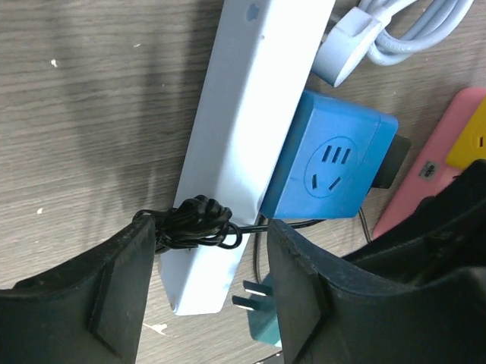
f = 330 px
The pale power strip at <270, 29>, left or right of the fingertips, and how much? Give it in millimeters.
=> It's 22 millimeters to the right.
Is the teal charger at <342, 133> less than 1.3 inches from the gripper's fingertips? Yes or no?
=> no
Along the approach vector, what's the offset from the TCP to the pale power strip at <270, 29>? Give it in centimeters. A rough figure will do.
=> Close to 4 centimeters.
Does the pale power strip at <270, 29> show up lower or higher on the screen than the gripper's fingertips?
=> In the frame, the pale power strip at <270, 29> appears higher than the gripper's fingertips.
